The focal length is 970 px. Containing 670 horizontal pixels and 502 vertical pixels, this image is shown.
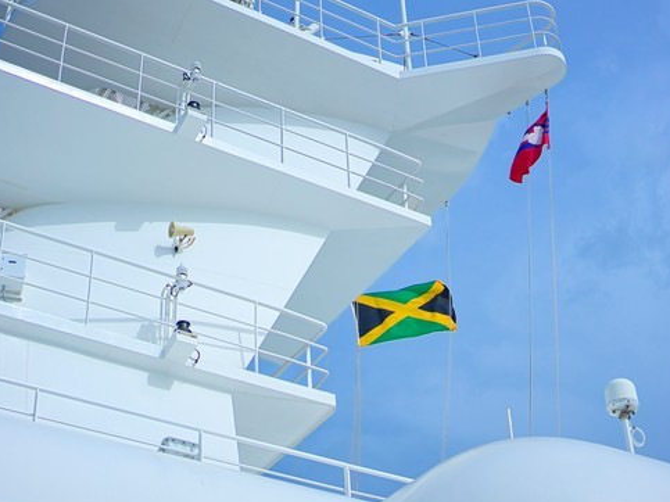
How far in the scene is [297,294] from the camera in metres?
14.1

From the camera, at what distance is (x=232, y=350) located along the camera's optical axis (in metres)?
11.6

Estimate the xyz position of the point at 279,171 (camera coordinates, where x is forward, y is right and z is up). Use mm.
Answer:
(12344, -704, 1011)

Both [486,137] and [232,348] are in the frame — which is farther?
[486,137]

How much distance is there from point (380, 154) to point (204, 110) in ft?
9.51

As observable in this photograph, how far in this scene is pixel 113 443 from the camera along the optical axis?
7.02 metres

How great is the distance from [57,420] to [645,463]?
206 inches

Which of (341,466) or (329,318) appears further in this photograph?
(329,318)

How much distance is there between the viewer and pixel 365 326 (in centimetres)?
1291

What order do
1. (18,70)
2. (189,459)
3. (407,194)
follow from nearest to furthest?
1. (189,459)
2. (18,70)
3. (407,194)

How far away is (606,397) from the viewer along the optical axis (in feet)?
30.6

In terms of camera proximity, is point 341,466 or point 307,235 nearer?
point 341,466

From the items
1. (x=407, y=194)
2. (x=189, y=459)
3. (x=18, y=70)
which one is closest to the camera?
(x=189, y=459)

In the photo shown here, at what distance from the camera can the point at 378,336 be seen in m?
12.8

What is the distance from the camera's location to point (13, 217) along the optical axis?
1206 cm

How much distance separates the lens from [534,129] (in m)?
15.2

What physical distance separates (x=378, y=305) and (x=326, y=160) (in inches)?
105

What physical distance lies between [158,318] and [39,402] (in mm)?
1939

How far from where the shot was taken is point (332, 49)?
46.6 ft

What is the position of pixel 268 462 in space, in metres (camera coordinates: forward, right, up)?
(12.63, -0.87, -2.78)

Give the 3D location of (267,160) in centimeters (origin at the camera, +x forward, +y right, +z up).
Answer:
(1238, -86, 115)

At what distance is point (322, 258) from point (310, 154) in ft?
5.52

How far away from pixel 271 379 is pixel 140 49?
5.53 metres
